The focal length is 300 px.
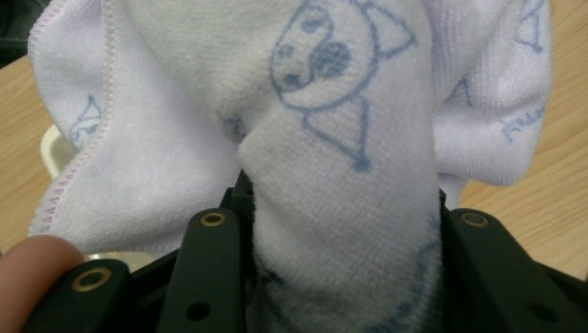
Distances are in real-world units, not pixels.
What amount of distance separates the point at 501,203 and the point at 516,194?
0.62 inches

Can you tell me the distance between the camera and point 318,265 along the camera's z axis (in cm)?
6.2

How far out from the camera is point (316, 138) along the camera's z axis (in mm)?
56

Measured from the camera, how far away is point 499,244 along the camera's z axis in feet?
0.21

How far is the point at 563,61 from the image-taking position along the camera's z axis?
0.929 ft

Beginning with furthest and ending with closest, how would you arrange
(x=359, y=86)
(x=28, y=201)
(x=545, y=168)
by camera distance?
(x=28, y=201) → (x=545, y=168) → (x=359, y=86)

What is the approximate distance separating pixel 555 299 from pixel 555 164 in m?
0.29

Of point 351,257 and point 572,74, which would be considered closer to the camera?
point 351,257

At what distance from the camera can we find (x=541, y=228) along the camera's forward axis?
0.26 metres

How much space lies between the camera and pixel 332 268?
0.201 feet

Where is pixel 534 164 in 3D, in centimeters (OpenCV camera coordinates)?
(21.8, -0.2, 27.1)

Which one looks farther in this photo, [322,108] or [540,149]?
[540,149]

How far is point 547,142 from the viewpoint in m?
0.27

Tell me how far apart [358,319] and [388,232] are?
2.1cm

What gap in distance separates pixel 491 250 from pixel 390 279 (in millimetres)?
22

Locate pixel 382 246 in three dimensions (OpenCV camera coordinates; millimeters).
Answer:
(18, 16, 61)

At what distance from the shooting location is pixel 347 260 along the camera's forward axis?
61 millimetres
